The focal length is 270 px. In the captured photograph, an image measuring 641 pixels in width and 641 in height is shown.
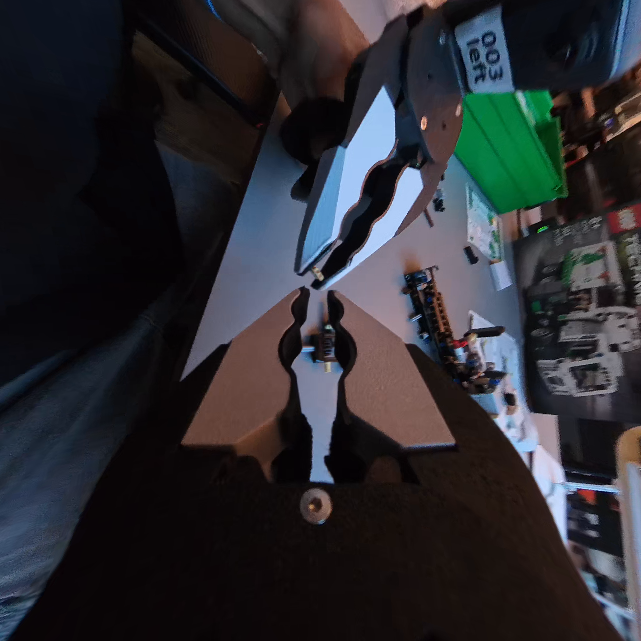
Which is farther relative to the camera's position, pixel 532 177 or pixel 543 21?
pixel 532 177

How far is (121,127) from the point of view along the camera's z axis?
202mm

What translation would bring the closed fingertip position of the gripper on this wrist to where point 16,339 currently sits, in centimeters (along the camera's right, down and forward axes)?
(-19.7, 2.8, 2.3)

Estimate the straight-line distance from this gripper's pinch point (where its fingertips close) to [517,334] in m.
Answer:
0.539

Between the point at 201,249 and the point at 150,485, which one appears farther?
the point at 201,249

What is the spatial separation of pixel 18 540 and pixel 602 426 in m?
1.620

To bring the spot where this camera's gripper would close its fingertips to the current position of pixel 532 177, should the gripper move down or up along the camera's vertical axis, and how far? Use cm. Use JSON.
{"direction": "up", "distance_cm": 23.1}

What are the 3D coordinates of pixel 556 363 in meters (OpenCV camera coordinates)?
(0.430, 0.078, 0.490)

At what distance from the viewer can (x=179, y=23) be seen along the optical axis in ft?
0.809

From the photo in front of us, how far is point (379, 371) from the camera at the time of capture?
0.275 ft

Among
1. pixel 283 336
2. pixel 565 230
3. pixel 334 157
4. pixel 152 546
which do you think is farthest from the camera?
pixel 565 230

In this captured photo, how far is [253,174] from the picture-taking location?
21.8 cm

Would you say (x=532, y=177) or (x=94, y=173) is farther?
(x=532, y=177)

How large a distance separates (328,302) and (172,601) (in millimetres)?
114

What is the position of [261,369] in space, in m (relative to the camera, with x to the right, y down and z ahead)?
(-0.019, 0.015, 0.085)

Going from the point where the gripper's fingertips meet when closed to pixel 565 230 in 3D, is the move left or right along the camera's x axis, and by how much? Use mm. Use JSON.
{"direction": "right", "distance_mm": 466}

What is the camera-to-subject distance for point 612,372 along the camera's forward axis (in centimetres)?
43.3

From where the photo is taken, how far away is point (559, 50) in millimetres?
122

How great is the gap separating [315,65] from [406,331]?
247mm

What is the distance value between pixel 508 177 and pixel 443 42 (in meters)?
0.432

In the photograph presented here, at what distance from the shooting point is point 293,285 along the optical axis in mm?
226

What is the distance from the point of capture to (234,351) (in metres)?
0.092

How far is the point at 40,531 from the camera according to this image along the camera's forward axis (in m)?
0.229

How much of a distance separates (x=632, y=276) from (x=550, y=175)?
210 mm

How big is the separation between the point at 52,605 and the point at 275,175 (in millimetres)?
253

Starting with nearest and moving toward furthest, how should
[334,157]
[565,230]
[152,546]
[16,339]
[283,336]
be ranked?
1. [152,546]
2. [283,336]
3. [334,157]
4. [16,339]
5. [565,230]

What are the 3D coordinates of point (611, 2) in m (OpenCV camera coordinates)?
(0.107, -0.117, 0.099)
